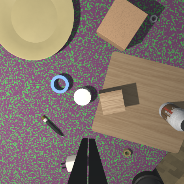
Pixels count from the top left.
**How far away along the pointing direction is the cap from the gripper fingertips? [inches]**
Roughly 11 inches

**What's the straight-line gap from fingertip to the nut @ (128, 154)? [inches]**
Roughly 15 inches

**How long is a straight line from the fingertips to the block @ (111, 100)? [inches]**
Roughly 10 inches

